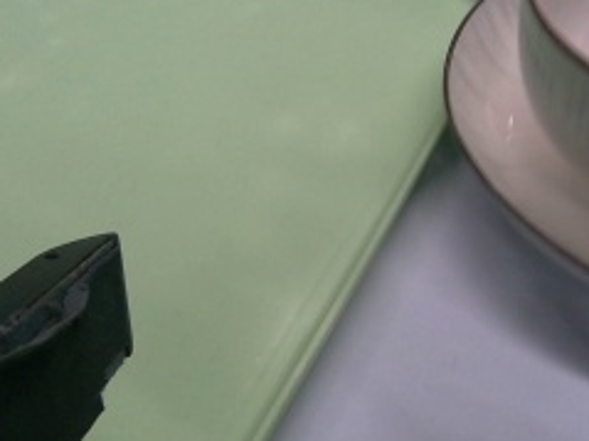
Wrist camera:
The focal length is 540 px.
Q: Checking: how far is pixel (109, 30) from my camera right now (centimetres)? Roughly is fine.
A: Approx. 28 cm.
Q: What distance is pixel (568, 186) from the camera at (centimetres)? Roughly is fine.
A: Approx. 17 cm.
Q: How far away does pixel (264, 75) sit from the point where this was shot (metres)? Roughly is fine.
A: Approx. 0.24 m.
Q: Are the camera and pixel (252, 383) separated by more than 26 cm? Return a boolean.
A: False
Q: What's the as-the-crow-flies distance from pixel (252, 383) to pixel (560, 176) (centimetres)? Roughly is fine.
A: Approx. 12 cm.
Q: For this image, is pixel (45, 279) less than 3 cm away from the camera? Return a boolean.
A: False
